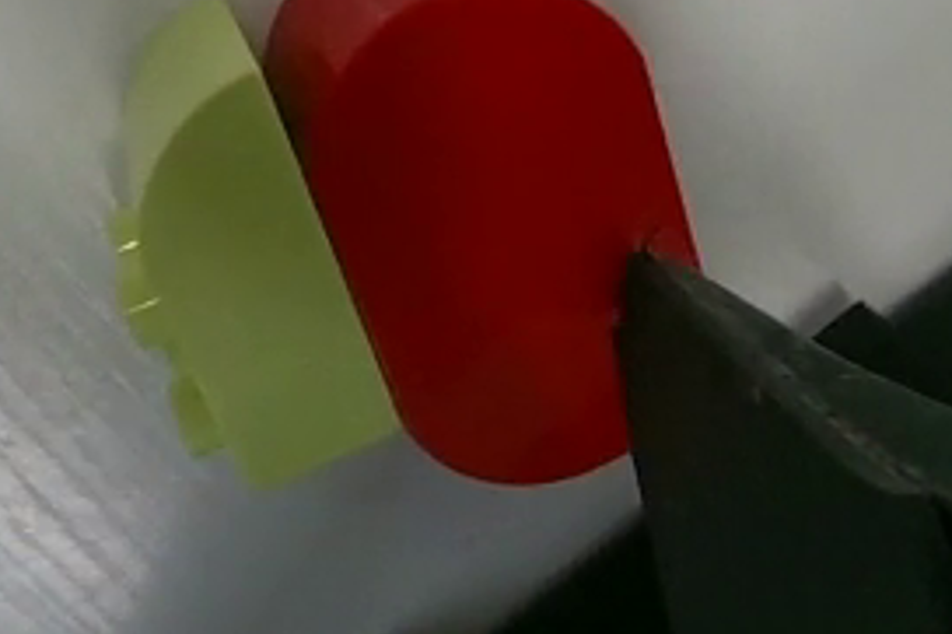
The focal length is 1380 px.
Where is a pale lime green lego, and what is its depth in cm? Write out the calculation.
Pixel: (232, 285)
Endpoints: (140, 58), (304, 472)
Span in pixels = √((304 − 140)² + (472 − 58)²) = 445 px
Real span ≈ 5.1 cm
Depth = focal length × real span / span in pixels = 1380 × 5.1 / 445 = 15.8 cm
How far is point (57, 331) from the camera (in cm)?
17.9
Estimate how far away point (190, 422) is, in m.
0.16
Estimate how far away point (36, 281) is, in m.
0.18
